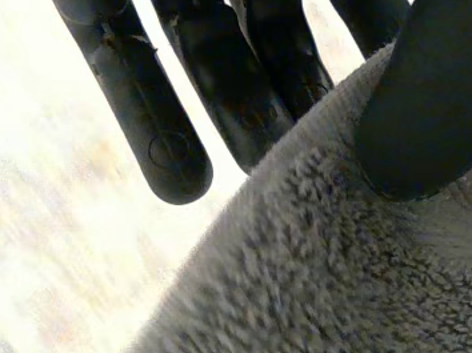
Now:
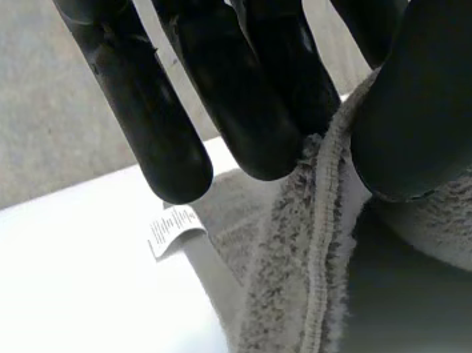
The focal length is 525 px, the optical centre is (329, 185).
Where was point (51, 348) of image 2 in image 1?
out of view
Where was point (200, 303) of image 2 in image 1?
out of view
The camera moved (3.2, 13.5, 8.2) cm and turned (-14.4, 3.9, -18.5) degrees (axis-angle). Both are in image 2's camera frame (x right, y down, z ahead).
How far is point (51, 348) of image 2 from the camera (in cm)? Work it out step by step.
Same point in image 1: out of view, so can't triangulate
Depth by eye: about 31.6 cm
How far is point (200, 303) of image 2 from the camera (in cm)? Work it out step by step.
Same point in image 1: out of view, so can't triangulate
Depth by eye: about 32.1 cm
